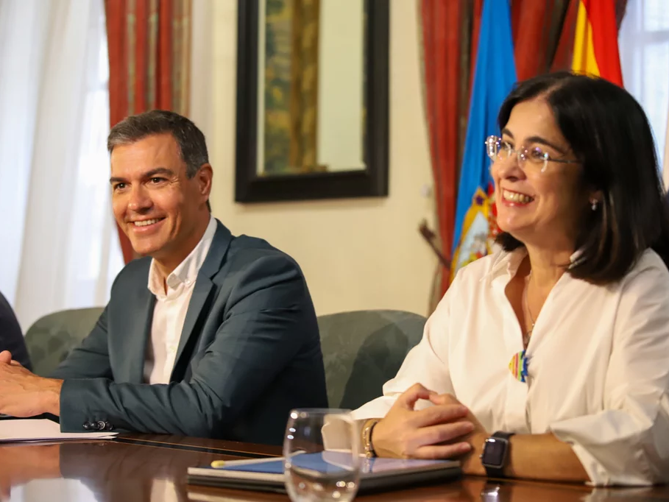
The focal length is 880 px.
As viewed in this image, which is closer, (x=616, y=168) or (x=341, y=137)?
(x=616, y=168)

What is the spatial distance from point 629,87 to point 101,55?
9.37ft

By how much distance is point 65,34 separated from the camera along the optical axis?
4.88 meters

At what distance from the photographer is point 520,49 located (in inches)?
131

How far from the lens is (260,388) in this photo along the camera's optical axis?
2.14m

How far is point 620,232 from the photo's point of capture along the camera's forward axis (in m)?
1.67

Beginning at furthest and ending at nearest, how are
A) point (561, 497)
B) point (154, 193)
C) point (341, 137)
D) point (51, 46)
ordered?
point (51, 46) > point (341, 137) > point (154, 193) > point (561, 497)

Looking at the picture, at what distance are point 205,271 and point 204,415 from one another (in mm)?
477

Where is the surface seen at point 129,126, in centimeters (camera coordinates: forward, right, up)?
(247, -57, 35)

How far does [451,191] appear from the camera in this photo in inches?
141

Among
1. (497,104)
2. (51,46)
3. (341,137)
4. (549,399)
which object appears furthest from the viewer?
(51,46)

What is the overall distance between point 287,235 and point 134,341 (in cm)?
184

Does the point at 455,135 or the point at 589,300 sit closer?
the point at 589,300

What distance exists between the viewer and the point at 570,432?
4.73ft

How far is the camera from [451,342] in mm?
1884

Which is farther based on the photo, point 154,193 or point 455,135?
point 455,135

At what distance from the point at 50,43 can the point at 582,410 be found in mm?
4149

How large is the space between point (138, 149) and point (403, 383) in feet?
3.50

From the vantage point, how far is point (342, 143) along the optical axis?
397 cm

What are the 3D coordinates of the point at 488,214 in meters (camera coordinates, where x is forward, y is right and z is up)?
(3.32, 0.58, 0.14)

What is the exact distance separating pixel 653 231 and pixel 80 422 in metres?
1.28

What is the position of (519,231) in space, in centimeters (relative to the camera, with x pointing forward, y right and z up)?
(176, 37, 4)

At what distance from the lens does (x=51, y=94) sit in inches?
194
